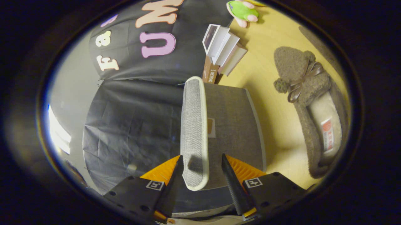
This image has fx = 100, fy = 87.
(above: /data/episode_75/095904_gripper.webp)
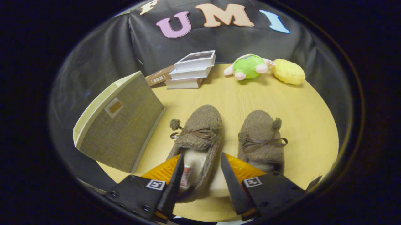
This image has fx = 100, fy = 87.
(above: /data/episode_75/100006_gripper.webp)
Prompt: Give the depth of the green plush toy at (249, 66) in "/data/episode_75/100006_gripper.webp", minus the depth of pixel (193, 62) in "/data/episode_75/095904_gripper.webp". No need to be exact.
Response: -20 inches

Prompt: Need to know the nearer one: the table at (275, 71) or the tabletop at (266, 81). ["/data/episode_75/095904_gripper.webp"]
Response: The table

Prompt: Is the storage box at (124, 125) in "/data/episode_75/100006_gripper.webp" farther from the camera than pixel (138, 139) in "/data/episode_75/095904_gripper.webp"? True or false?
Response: False

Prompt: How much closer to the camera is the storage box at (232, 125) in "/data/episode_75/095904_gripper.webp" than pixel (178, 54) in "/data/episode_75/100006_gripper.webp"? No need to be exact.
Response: 20 inches

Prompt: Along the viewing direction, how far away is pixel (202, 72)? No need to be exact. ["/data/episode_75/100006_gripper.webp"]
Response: 14 inches

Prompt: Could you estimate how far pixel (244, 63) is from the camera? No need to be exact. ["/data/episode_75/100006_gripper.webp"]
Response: 12 inches

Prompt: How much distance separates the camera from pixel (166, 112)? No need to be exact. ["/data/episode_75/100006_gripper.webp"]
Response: 13 inches

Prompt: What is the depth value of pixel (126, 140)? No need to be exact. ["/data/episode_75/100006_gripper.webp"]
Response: 8 inches

